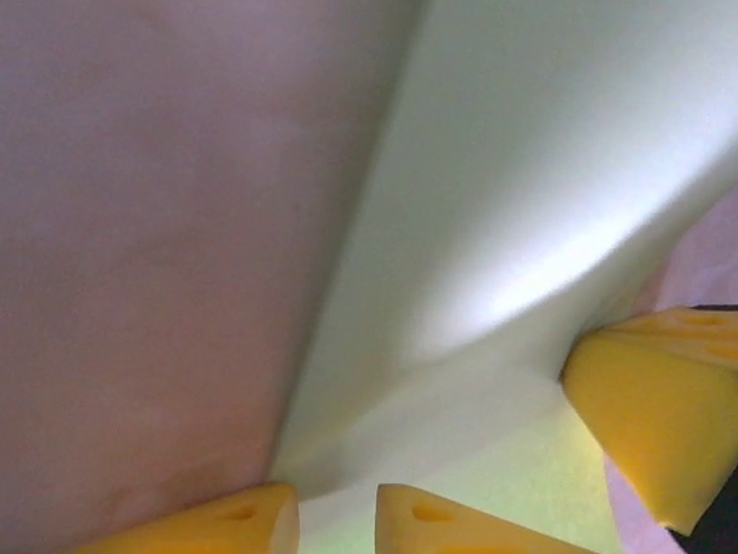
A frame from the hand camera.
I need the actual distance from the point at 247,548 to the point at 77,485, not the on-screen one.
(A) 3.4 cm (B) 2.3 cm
B
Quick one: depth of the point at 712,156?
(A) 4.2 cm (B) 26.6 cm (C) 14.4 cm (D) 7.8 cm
C
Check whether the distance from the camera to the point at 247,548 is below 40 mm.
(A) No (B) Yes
A
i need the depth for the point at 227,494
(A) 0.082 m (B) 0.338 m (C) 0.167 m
A
